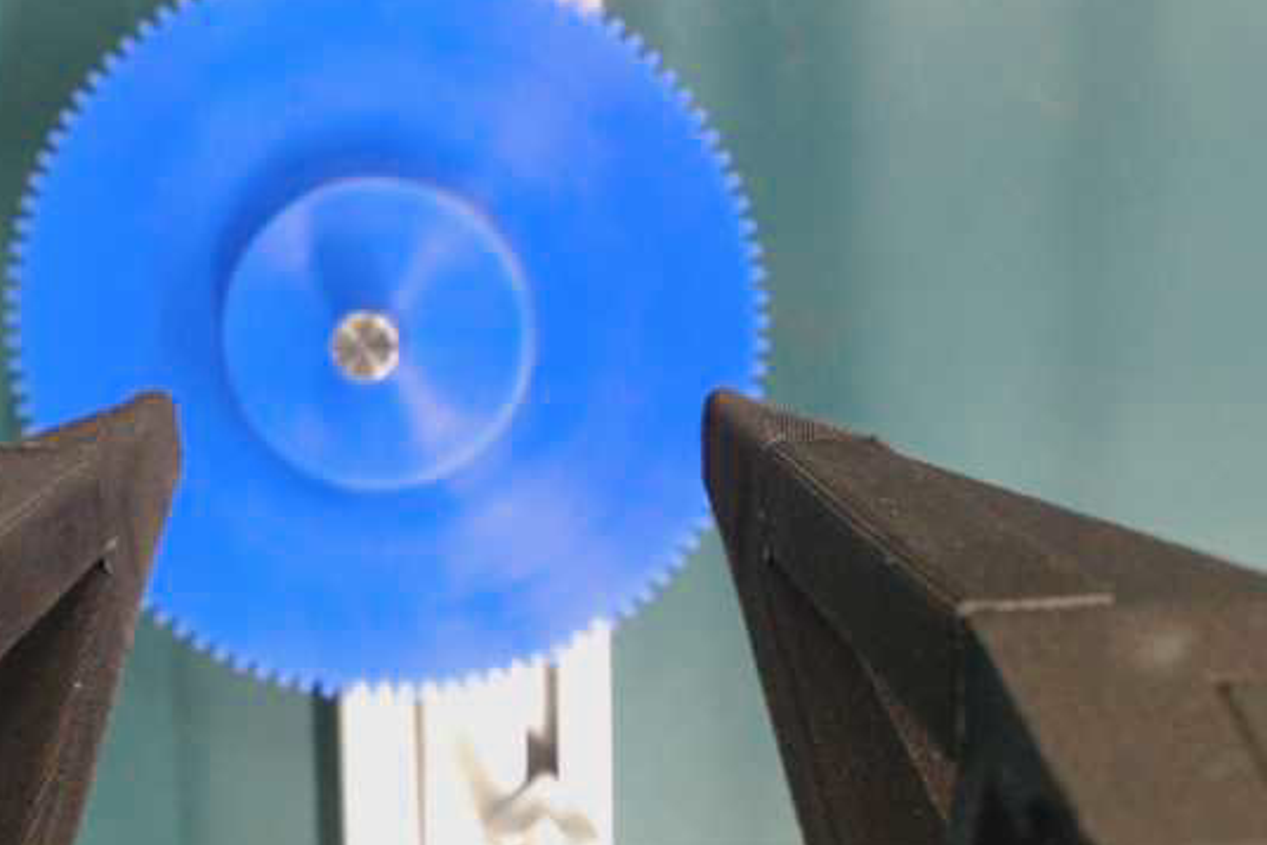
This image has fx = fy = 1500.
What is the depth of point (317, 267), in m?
0.284
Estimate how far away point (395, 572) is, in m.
0.299
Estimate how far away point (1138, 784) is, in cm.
7.6
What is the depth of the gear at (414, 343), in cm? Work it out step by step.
True size ~ 14.6 cm
Edge pixels: (179, 2), (602, 617)
Size in the image = sqrt((602 - 179)**2 + (617 - 2)**2) = 746 px
Distance from the camera = focal length * true size / size in the image = 1500 * 14.6 / 746 = 29.4 cm
